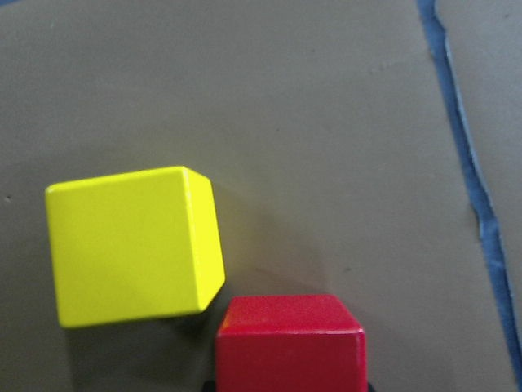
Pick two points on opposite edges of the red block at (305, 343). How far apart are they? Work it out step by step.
True size ≈ 4.6 cm
Endpoints: (216, 343), (364, 343)
Size in pixels = 364 - 216 = 148 px
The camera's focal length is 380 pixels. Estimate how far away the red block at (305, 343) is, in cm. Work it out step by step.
Depth = focal length · true size / size in pixels = 380 · 4.6 / 148 = 11.8 cm
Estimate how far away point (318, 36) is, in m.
0.177
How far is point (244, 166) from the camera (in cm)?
17.6
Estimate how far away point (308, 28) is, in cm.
17.7
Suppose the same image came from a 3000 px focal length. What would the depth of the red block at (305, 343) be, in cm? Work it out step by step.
Depth = focal length · true size / size in pixels = 3000 · 4.6 / 148 = 93.2 cm
